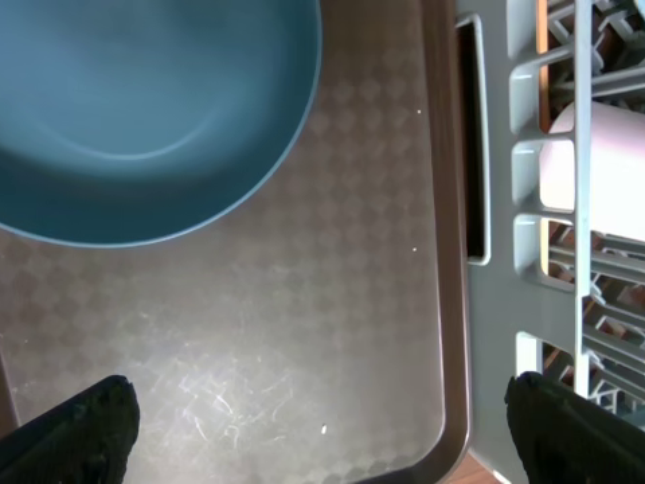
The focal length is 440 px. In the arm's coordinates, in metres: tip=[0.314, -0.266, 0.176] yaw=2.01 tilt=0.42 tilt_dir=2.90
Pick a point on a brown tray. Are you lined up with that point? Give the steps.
Brown tray: pixel (276, 321)
Where the gripper would land: (237, 257)
Gap right in the image ≈ 0.024 m
Gap up in the image ≈ -0.042 m
Image right, in the arm's axes = (cos(yaw), sin(yaw)) = (cos(2.01), sin(2.01)) = (-0.425, 0.905)
Image up, in the arm's axes = (-sin(yaw), cos(yaw)) = (-0.905, -0.425)
Move = gap right × image right + gap up × image up = 0.024 × (-0.425, 0.905) + (-0.042) × (-0.905, -0.425) = (0.028, 0.040) m
Goal = tip + move = (0.314, -0.266) + (0.028, 0.040) = (0.342, -0.226) m
Length of the move = √(0.028² + 0.040²) = 0.049 m
Lined up (within 0.02 m)? 0.049 ≥ 0.02, so no
